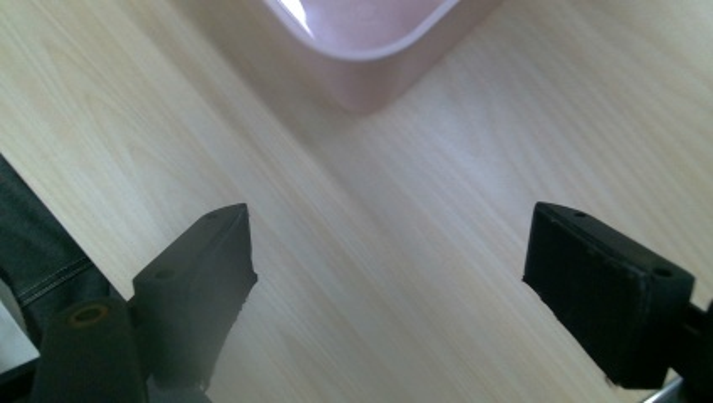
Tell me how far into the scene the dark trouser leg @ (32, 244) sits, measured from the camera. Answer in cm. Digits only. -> 30.6
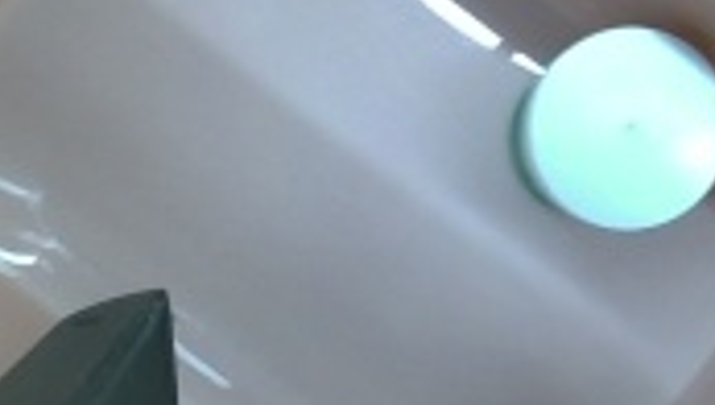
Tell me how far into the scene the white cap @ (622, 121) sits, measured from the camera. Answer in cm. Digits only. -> 17.5
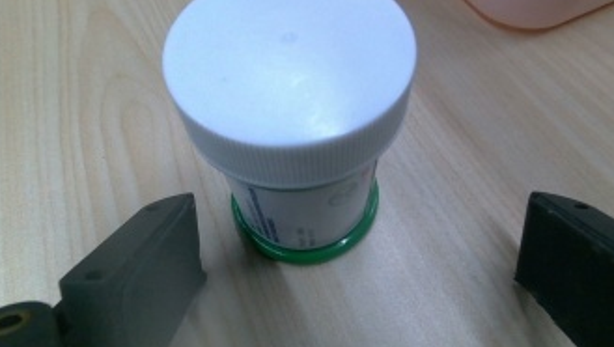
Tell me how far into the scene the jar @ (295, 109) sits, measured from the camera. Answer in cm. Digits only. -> 5.9
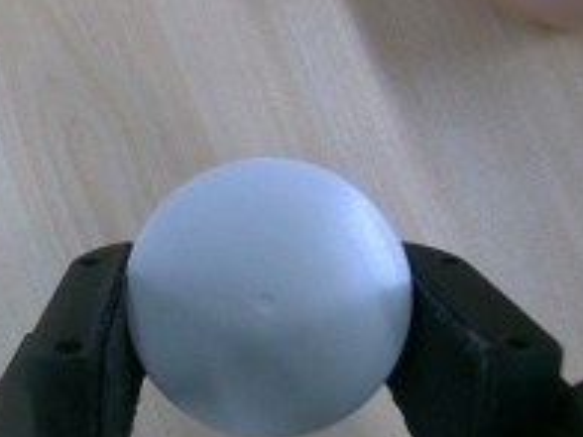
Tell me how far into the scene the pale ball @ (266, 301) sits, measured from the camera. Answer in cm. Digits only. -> 8.8
